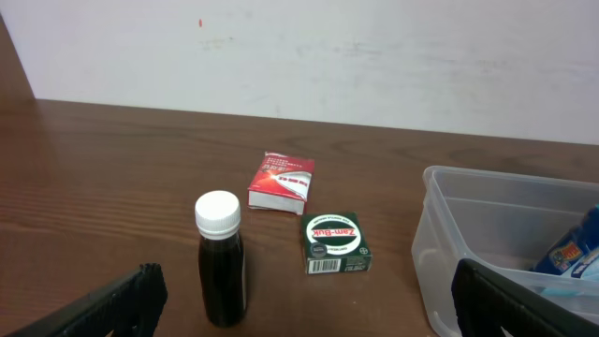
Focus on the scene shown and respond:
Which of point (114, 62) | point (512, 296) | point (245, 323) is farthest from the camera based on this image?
point (114, 62)

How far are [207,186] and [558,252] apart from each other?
1.257ft

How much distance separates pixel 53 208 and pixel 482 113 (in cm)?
70.2

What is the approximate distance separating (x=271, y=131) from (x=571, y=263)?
446mm

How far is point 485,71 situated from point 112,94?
2.363 ft

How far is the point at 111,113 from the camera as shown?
58.4cm

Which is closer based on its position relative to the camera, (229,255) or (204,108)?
(229,255)

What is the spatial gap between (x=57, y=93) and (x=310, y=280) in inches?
25.91

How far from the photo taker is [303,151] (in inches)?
20.01

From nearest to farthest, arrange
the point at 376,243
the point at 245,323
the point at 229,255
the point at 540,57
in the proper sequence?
the point at 229,255 → the point at 245,323 → the point at 376,243 → the point at 540,57

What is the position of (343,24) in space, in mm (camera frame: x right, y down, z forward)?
(72, -249, 522)

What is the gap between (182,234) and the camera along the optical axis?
329 mm

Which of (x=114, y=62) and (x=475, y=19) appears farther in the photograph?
(x=114, y=62)

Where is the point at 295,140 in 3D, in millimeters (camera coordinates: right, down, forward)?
(-12, -51, 540)

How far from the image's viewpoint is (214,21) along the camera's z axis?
1.741ft

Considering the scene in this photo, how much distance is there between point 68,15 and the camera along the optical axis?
539 millimetres

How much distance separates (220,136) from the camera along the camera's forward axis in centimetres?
53.5

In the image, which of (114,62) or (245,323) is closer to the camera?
(245,323)

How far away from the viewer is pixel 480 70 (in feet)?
1.800

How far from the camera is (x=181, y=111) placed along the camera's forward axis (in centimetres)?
61.6

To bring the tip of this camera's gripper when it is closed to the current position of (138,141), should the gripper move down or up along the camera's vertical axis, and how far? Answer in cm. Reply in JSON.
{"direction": "up", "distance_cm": 7.9}

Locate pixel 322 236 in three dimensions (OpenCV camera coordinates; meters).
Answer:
(0.020, 0.067, 0.306)

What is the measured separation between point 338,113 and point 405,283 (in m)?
0.383

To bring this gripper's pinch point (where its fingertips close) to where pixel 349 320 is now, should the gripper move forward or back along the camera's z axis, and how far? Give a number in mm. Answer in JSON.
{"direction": "forward", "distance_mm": 164}

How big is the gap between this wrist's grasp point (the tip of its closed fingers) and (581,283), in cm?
19.5

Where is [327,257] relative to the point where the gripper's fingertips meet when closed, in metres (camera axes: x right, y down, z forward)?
(0.025, 0.050, 0.193)

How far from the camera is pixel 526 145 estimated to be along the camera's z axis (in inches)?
23.39
